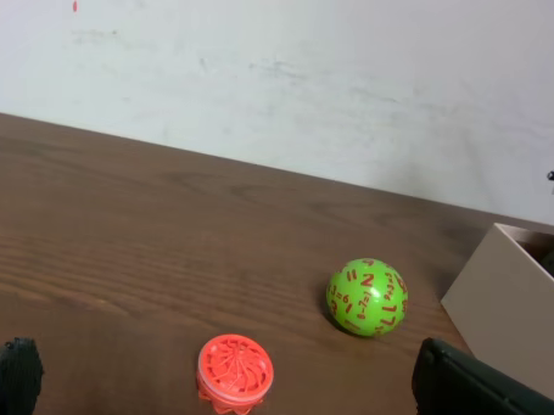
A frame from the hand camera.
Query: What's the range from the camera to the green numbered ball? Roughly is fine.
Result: 12 inches
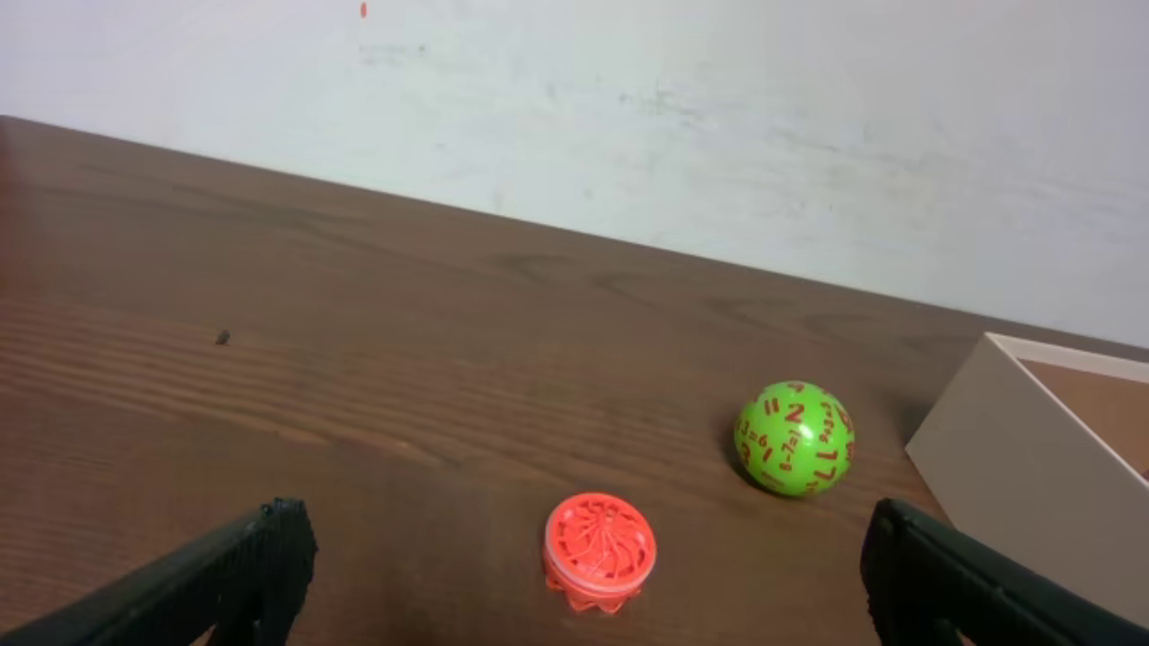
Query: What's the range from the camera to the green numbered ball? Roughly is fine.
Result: 12 inches
